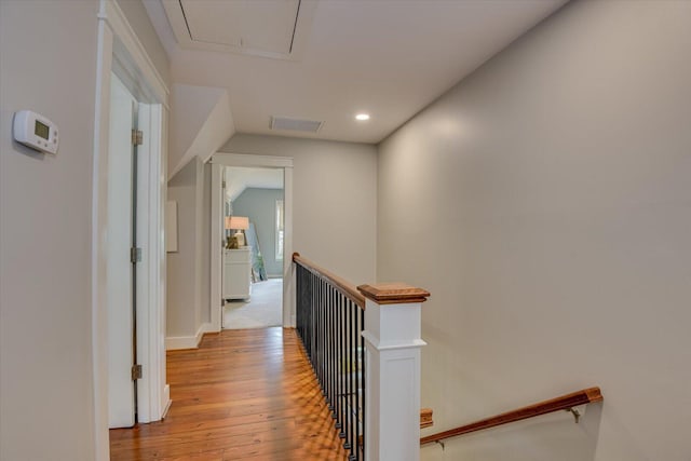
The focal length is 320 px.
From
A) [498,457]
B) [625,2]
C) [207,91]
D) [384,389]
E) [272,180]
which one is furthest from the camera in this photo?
[272,180]

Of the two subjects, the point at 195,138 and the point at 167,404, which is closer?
the point at 167,404

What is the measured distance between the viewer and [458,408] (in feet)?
8.34

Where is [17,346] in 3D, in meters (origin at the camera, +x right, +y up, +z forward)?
(-0.82, -0.29, 0.80)

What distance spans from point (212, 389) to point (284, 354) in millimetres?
797

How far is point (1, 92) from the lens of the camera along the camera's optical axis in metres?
0.74

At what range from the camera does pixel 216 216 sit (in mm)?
3701

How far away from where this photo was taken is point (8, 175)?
30.2 inches

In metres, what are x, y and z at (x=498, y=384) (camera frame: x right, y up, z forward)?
(1.02, -1.03, 2.14)

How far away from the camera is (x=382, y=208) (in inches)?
162

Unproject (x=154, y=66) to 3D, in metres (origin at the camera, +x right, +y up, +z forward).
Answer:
(-1.10, 0.95, 1.85)

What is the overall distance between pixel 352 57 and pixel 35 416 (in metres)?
2.30

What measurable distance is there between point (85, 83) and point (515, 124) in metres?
2.17

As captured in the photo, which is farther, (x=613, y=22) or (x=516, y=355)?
(x=516, y=355)

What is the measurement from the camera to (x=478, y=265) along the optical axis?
2.36m

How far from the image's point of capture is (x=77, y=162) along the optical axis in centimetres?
105

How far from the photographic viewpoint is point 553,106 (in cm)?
178

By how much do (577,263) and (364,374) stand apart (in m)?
1.23

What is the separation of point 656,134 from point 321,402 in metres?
2.33

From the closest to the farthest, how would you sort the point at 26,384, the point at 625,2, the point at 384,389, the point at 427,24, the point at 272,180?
the point at 26,384, the point at 384,389, the point at 625,2, the point at 427,24, the point at 272,180

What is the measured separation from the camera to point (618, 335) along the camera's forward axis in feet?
4.81

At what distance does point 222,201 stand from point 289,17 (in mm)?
2444

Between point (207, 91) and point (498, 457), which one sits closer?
point (498, 457)
